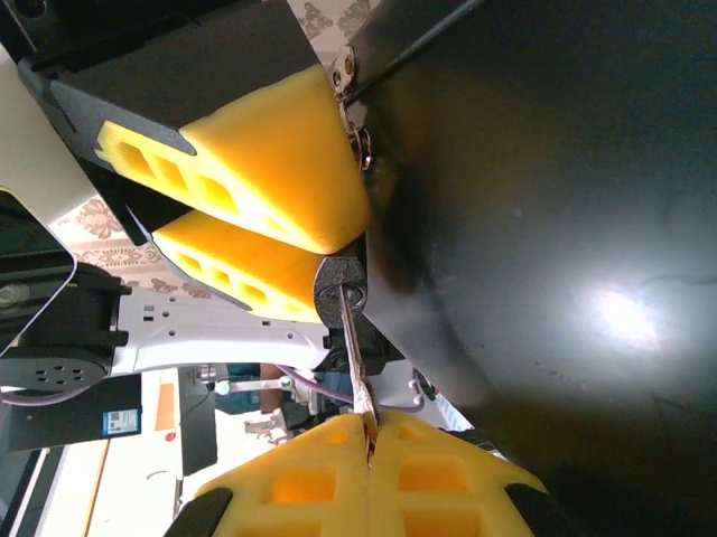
Tell me how far into the scene the spot at (148,467) sits, measured from the camera. Use a full sentence. Answer: The image puts the spot at (148,467) at a depth of 343.3 centimeters.
Tell me the distance from the camera to the spot at (105,516). Use a full sentence. Answer: The spot at (105,516) sits 303.5 centimeters from the camera.
Tell me which of the spot at (299,30) and the spot at (243,275) sits nearer to the lens. Use a full sentence. Answer: Looking at the spot at (299,30) and the spot at (243,275), the camera sits closer to the spot at (299,30).
What depth would a depth sensor at the camera report for the spot at (205,356)? Use a full sentence. Answer: Judging by eye, the spot at (205,356) is 41.1 centimeters from the camera.
